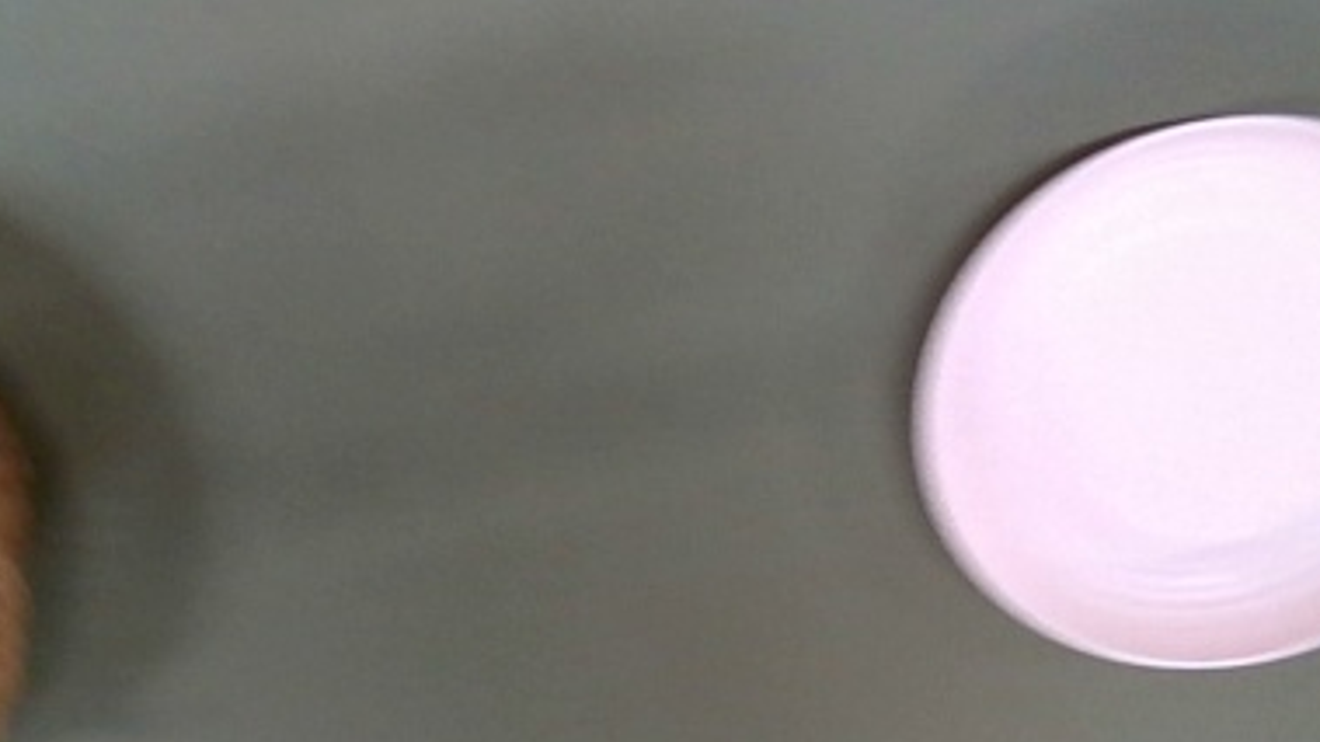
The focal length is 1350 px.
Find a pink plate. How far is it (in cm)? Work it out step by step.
Location: (1231, 374)
Opposite edges: (1227, 120), (1227, 663)
Size in the image = 663 - 120 = 543 px
Physical size ≈ 19.4 cm
Distance from the camera = focal length × physical size / size in the image = 1350 × 19.4 / 543 = 48.2 cm
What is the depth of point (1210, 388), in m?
0.47
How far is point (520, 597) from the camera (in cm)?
51.7
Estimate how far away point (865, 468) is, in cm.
48.9
